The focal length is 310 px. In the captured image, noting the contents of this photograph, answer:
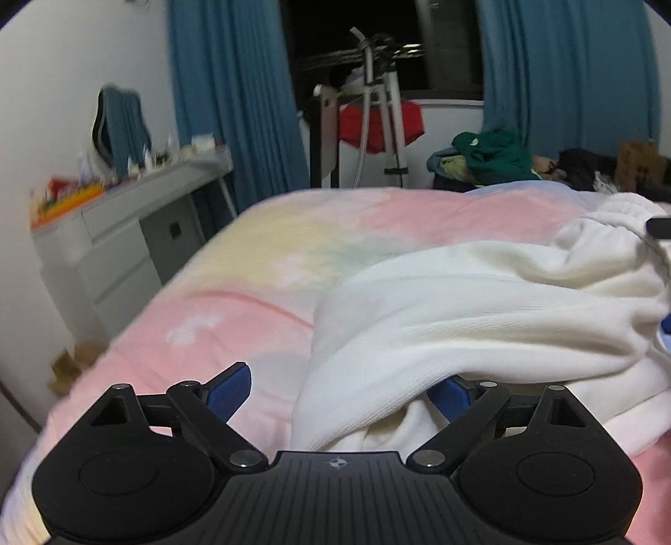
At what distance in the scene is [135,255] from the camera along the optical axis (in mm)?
1104

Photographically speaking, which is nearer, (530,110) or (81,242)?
(81,242)

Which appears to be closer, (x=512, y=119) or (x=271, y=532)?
(x=271, y=532)

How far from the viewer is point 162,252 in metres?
1.736

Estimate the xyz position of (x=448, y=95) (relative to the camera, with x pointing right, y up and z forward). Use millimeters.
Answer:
(623, 1105, 1417)

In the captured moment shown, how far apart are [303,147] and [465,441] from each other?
6.222 feet

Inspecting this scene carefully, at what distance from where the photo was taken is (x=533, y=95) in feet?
3.665

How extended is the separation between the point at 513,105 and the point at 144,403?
5.784 ft

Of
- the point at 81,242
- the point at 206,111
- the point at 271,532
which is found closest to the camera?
the point at 271,532

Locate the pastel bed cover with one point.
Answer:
(251, 294)

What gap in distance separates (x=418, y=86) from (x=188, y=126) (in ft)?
5.070

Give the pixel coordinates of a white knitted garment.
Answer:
(482, 319)

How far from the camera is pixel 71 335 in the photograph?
106.9 cm

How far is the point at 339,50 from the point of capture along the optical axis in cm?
164.4

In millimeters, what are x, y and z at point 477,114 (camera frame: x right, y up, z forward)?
(764, 974, 1382)

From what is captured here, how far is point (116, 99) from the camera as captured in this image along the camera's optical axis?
124.1 cm

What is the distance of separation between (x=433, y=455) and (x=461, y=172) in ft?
4.677

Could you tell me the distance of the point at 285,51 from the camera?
4.716ft

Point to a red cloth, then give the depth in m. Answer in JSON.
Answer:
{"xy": [377, 122], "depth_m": 1.198}

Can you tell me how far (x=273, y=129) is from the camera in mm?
1679
